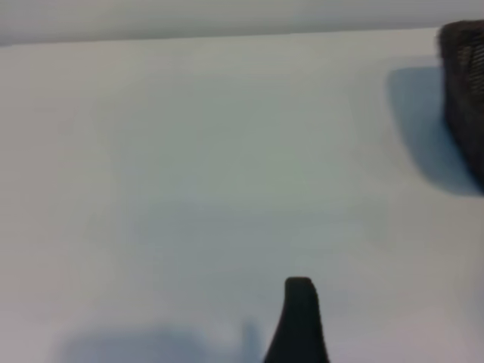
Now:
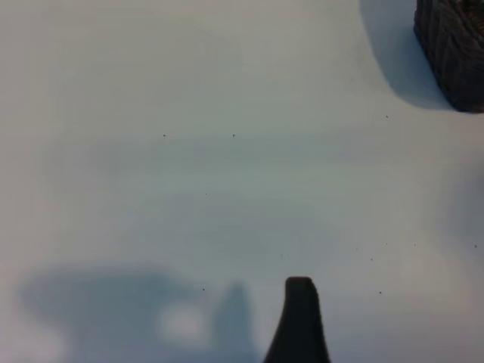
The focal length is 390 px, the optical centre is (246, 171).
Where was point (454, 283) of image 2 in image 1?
out of view
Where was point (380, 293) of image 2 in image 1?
out of view
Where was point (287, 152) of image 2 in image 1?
[293, 232]
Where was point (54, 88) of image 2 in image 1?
[74, 165]
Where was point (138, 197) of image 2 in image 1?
[146, 275]
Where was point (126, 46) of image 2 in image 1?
[145, 126]
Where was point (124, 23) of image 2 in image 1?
[144, 105]
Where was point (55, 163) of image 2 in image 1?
[69, 239]
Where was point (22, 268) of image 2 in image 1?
[27, 347]
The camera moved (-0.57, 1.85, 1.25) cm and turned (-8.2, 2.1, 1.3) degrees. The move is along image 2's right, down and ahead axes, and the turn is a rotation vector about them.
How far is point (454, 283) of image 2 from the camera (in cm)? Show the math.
Same point in image 1: out of view, so can't triangulate
Depth ~ 26.8 cm
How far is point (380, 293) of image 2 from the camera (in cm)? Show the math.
Same point in image 1: out of view, so can't triangulate
Depth ~ 26.3 cm
